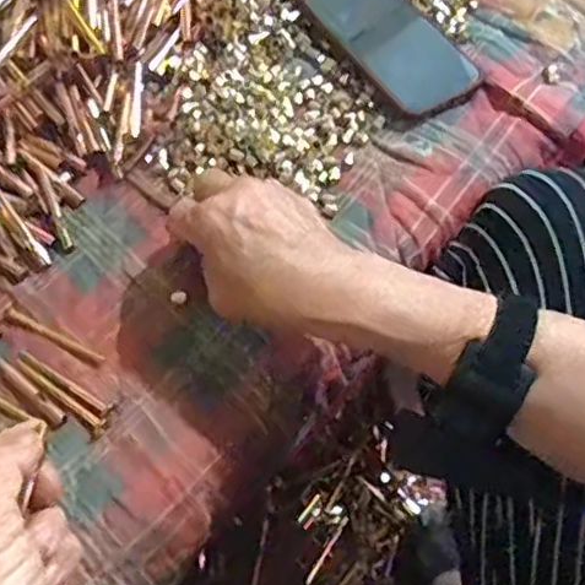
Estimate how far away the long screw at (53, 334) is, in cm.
43.5
